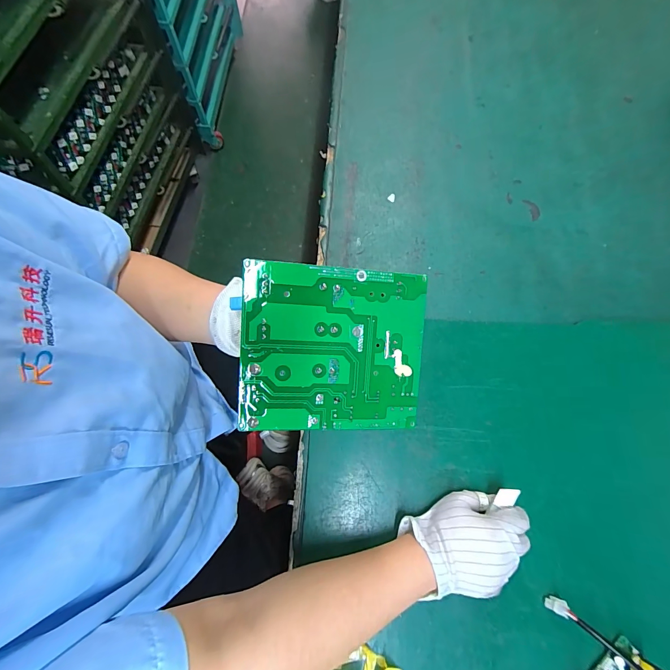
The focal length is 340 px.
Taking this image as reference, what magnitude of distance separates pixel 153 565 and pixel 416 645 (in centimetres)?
28.9

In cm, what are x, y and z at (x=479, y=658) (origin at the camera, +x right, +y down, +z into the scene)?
(15.1, 34.1, 35.0)

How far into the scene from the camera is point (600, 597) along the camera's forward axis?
14.41 inches

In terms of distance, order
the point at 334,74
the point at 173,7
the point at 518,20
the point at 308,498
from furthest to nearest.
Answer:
the point at 173,7 > the point at 518,20 > the point at 334,74 > the point at 308,498

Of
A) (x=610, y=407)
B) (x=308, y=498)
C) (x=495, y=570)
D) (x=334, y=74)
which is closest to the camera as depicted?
(x=495, y=570)

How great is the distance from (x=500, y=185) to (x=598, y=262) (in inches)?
7.58

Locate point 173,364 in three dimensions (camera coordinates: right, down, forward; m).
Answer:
(-0.159, 0.029, 0.332)

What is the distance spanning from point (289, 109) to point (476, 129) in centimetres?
137.5

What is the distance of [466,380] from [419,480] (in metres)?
0.145

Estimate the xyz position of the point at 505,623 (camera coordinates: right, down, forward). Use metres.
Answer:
(0.183, 0.311, 0.360)

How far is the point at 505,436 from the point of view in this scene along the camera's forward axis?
435mm

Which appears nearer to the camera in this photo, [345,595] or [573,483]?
[345,595]

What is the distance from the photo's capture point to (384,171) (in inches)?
23.03

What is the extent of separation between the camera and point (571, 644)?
0.352 meters

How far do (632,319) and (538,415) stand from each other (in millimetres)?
203

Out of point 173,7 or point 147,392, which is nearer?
point 147,392

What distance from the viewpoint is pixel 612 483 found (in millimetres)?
413

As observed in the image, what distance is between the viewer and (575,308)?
49.8cm

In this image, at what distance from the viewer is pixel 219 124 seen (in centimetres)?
161.6

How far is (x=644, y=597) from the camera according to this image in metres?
0.373

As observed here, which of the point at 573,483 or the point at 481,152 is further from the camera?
the point at 481,152

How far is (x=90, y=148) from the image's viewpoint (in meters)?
0.915

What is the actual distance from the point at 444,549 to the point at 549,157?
2.096ft
